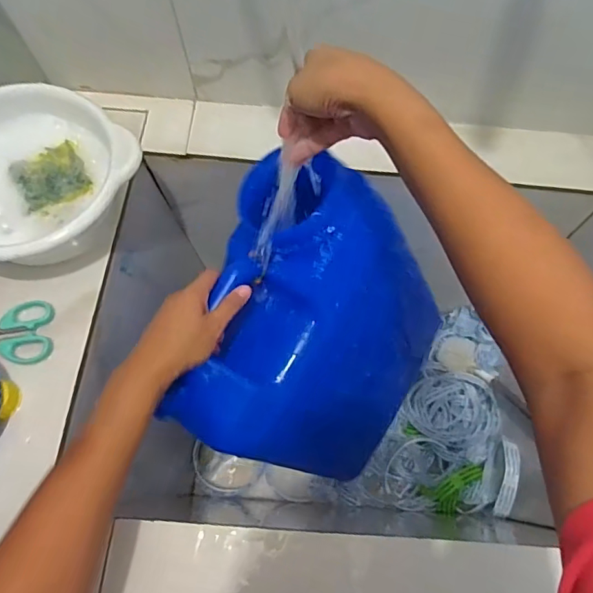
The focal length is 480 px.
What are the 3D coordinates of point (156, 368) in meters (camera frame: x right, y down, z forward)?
(-0.116, 0.062, 0.412)

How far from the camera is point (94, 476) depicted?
0.357m

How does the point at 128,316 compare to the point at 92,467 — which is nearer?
the point at 92,467

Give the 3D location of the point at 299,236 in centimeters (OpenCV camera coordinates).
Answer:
(0.4, -5.8, 48.4)

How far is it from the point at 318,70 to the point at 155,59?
12.58 inches

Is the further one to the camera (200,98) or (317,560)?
(200,98)

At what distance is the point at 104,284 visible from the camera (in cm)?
53.9

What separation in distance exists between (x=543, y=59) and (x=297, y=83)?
33.9 centimetres

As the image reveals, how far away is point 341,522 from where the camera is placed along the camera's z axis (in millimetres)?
778

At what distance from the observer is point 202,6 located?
20.62 inches

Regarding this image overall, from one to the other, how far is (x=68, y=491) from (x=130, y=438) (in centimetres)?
5.5

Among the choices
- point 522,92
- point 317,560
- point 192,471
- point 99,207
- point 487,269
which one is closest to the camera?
point 487,269

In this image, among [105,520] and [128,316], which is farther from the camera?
[128,316]

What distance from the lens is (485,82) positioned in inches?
21.35

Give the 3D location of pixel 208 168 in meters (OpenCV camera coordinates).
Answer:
(-0.107, -0.157, 0.620)

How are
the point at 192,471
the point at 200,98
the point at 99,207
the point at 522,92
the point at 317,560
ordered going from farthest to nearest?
the point at 192,471 > the point at 200,98 > the point at 522,92 > the point at 99,207 > the point at 317,560

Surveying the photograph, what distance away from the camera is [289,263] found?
0.495 metres

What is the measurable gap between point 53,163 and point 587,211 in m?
0.644

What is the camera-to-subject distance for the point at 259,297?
0.521 metres

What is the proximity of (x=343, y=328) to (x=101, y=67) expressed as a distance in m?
0.421

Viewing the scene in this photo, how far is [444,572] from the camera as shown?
1.382 ft

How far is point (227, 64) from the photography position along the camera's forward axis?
0.579 metres

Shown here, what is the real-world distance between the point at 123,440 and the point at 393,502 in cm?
55.3
